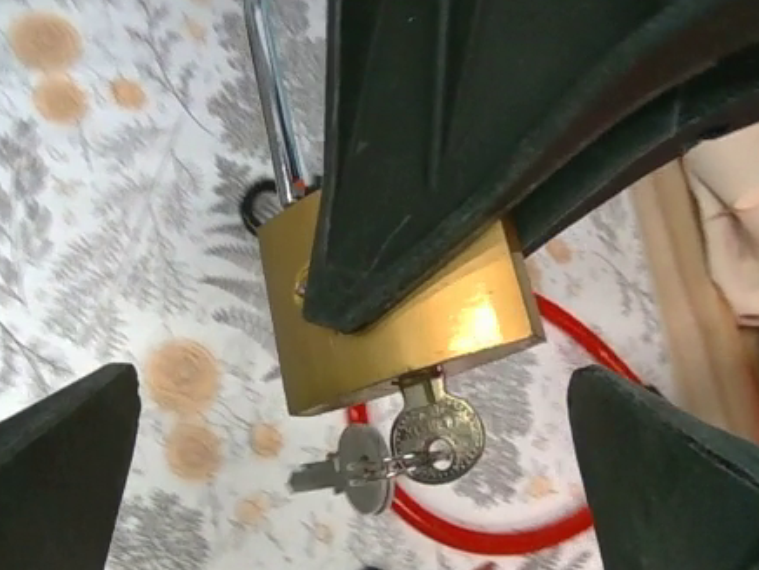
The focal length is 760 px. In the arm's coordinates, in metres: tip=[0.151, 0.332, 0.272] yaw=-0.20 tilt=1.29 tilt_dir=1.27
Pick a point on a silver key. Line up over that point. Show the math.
Silver key: pixel (434, 434)
Where the gripper would land: (341, 390)
Gap right in the image ≈ 0.016 m
Gap up in the image ≈ -0.010 m
Image right, in the arm's axes = (cos(yaw), sin(yaw)) = (cos(-0.20), sin(-0.20)) = (0.980, -0.199)
Image up, in the arm's axes = (-sin(yaw), cos(yaw)) = (0.199, 0.980)
Move = gap right × image right + gap up × image up = 0.016 × (0.980, -0.199) + (-0.010) × (0.199, 0.980) = (0.014, -0.013) m
Target = tip + move = (0.151, 0.332) + (0.014, -0.013) = (0.165, 0.319) m
Length of the move = √(0.014² + (-0.013)²) = 0.019 m
Lined up already (within 0.02 m)? 0.019 < 0.02, so yes
